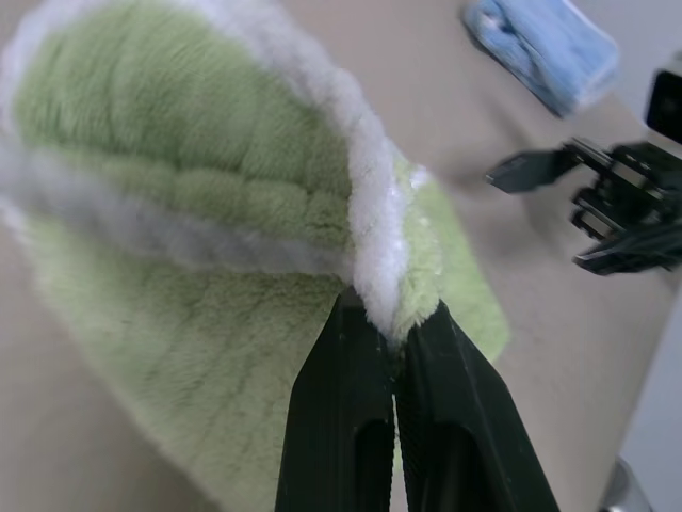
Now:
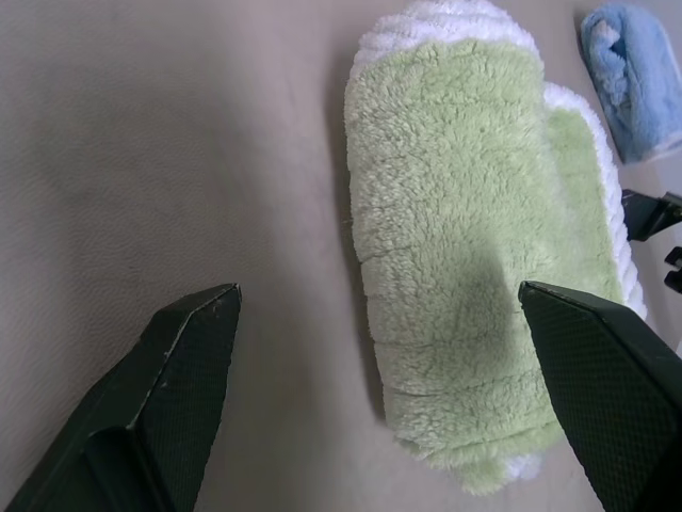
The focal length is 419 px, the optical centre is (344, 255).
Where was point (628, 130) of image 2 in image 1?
[548, 91]
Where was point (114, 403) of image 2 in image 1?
on the gripper
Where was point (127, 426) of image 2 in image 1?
on the gripper
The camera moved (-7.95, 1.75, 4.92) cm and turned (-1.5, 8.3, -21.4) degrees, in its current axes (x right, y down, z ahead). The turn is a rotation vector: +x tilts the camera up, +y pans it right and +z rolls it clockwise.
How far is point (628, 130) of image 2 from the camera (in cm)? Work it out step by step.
Same point in image 1: (548, 91)
Lens distortion: small
With the camera's turn undone = (548, 91) rotated by (1.5, -8.3, 21.4) degrees = (524, 160)
Parallax in x = 524 - 628 = -104 px
Pixels from centre = 524 - 344 = 180 px
Depth = (focal length * move right - pixels from centre * move ahead) / parallax = (419 * (-7.95) - 180 * 4.92) / (-104) = (-3331.05 - 885.6) / (-104) = -4216.65 / (-104) = 40.5 cm
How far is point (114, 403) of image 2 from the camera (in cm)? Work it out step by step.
Same point in image 1: it moves with the camera, so can't triangulate
Depth ~ 5.8 cm
